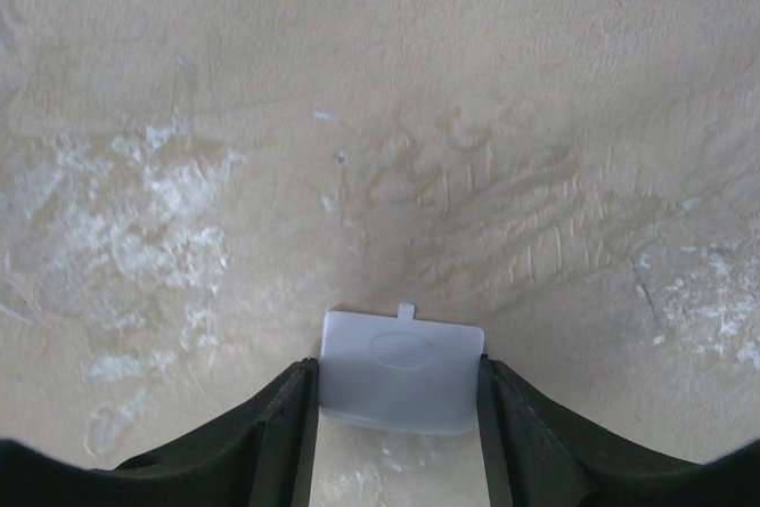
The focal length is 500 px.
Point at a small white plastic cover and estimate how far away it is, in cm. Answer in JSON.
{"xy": [399, 361], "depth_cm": 15.0}
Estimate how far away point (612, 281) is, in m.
0.147
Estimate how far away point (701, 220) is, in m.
0.142
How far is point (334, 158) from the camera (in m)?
0.146
